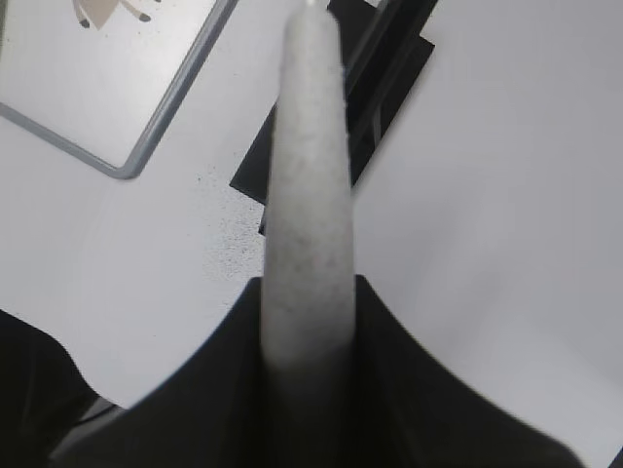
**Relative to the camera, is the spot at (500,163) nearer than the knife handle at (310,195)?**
no

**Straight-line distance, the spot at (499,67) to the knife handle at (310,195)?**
roughly 0.292 metres

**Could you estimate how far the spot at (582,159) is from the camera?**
roughly 0.348 metres

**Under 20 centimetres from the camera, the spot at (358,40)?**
no

